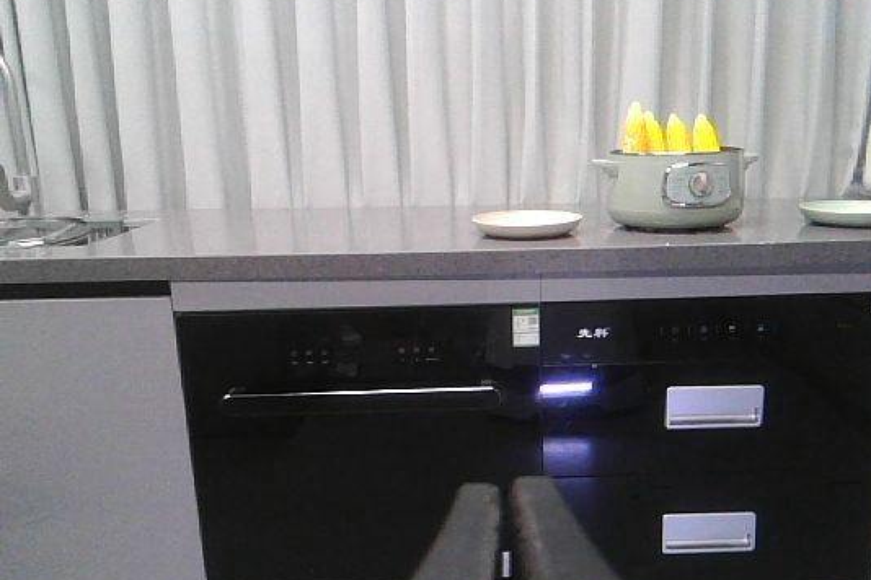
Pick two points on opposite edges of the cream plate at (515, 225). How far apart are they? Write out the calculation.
Physical size ≈ 17.4 cm
Opposite edges: (475, 225), (578, 225)
Size in pixels = 578 − 475 = 103 px
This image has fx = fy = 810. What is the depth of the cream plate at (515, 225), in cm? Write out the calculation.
Depth = focal length × physical size / size in pixels = 810 × 17.4 / 103 = 136.8 cm
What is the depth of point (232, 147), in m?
1.884
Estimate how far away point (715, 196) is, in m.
1.357
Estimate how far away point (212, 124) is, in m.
1.847
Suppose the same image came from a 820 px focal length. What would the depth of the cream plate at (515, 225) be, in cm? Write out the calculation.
Depth = focal length × physical size / size in pixels = 820 × 17.4 / 103 = 138.5 cm
